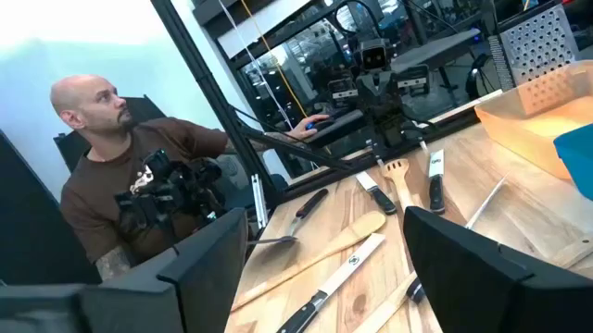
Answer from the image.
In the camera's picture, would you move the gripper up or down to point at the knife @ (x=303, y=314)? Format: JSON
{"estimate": "down"}
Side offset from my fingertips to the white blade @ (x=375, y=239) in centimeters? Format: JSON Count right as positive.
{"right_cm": 10.0}
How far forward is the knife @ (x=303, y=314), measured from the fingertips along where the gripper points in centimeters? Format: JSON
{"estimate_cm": 18.7}
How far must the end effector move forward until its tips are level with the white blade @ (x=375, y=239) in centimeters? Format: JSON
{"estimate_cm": 29.6}
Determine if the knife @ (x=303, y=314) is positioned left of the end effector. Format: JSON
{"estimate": true}
